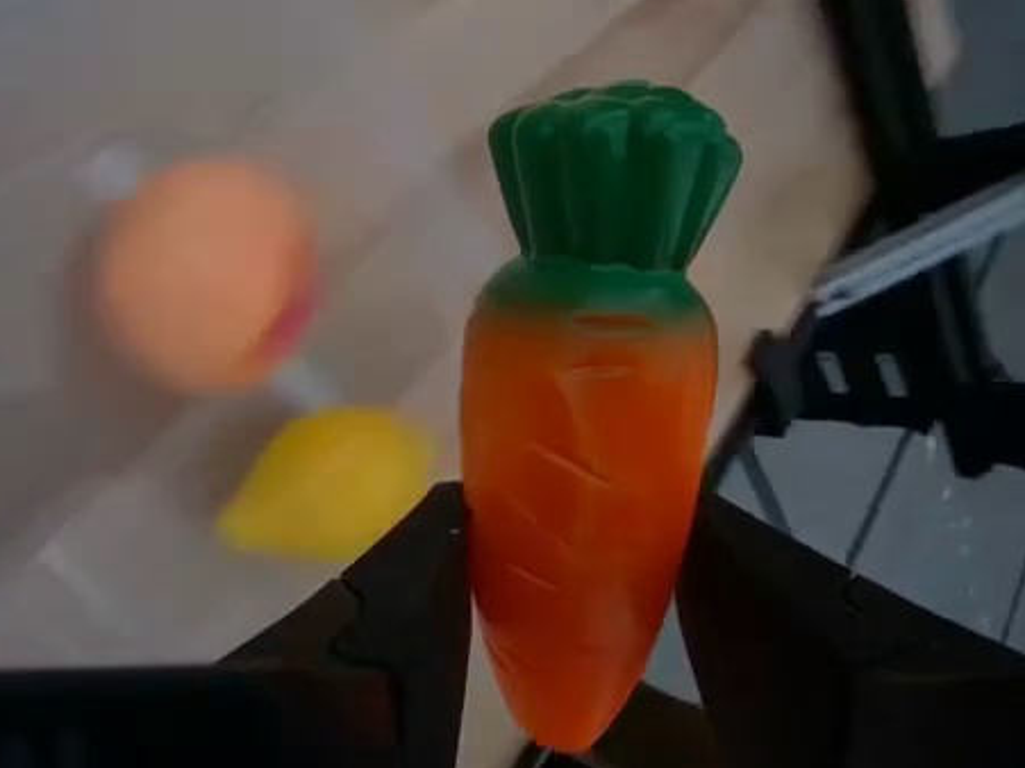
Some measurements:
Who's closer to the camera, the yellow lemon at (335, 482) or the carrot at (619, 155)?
The carrot, it seems.

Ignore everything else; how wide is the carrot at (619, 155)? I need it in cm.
Around 3 centimetres across.

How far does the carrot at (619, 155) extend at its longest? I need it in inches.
My estimate is 3 inches.

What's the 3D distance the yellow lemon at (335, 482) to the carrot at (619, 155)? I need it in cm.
About 14 centimetres, straight-line.

